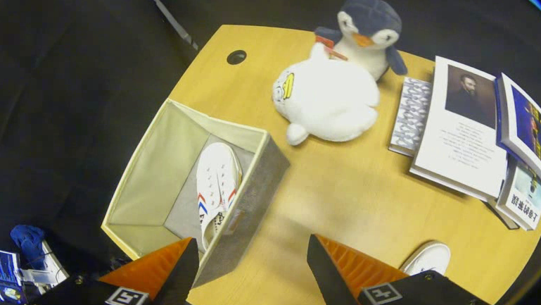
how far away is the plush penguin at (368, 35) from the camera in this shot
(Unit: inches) 11.0 in, roughly.
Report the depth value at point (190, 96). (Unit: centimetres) Depth: 56.2 cm.
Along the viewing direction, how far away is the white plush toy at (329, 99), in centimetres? Depth: 33.4 cm.
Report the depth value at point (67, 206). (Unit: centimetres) The depth is 66.0 cm.
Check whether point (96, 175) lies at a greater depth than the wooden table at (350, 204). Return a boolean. True
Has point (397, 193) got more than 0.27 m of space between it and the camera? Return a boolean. True
